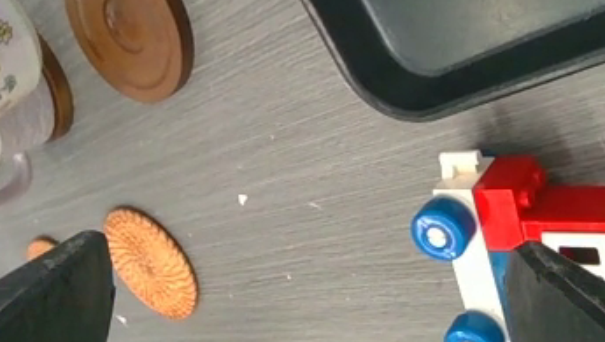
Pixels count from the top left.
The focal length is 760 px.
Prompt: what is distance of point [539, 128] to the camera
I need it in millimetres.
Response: 350mm

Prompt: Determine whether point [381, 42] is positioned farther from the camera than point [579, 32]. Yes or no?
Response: Yes

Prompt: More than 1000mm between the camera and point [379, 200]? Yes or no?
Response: No

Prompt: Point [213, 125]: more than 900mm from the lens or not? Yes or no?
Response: No

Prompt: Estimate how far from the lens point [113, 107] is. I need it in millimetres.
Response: 564mm

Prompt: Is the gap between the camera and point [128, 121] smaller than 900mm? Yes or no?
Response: Yes

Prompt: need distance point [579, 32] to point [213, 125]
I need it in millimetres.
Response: 261mm

